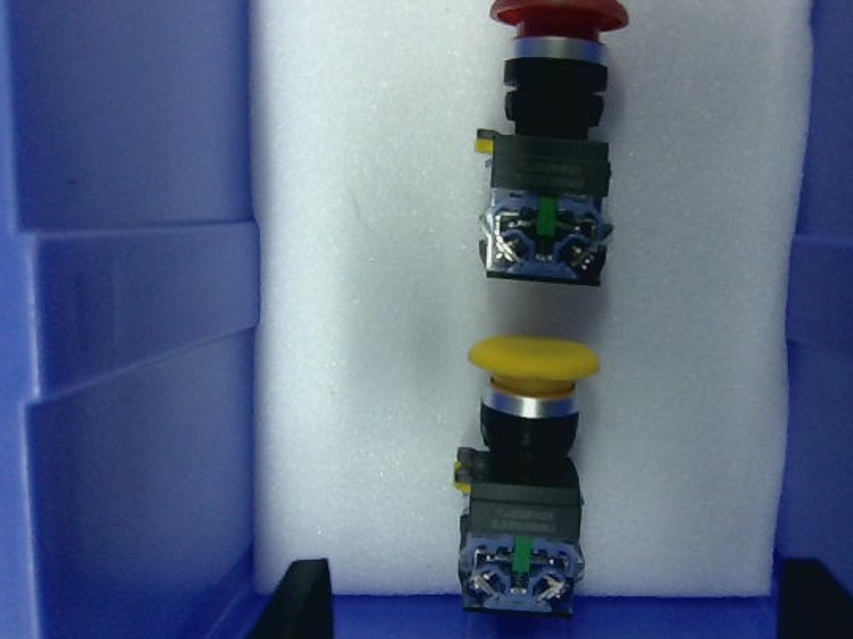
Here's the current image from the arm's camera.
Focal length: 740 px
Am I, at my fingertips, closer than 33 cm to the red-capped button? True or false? True
